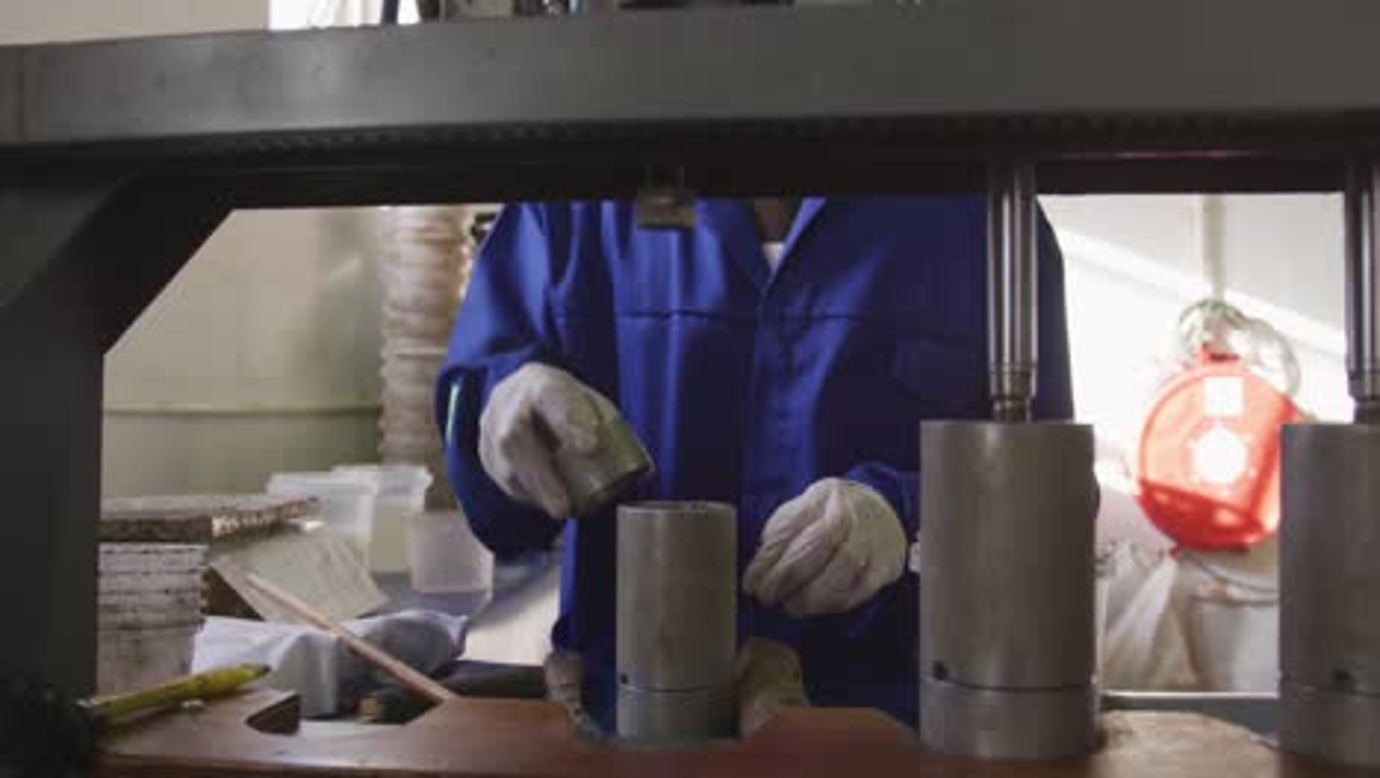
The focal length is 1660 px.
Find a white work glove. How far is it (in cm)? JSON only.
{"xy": [827, 549], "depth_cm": 137.4}
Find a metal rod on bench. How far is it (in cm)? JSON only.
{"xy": [1012, 290], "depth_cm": 99.6}
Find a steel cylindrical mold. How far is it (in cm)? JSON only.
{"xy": [1006, 582], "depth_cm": 96.6}
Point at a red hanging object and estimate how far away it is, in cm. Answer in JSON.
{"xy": [1213, 455], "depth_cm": 272.2}
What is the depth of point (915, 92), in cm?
94.4
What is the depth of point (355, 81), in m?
0.977
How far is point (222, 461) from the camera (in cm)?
276.9
